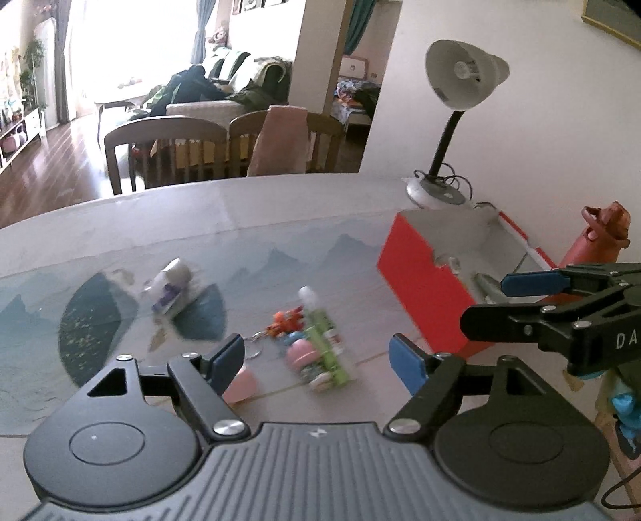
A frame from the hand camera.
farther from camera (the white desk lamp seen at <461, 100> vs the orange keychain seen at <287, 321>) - The white desk lamp
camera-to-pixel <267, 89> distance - 1.69 m
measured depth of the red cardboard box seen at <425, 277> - 0.38 m
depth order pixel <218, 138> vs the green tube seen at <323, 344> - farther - Pixel <218, 138>
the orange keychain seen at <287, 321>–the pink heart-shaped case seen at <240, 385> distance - 0.11 m
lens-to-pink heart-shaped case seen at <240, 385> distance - 0.27 m
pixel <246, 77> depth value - 1.74 m
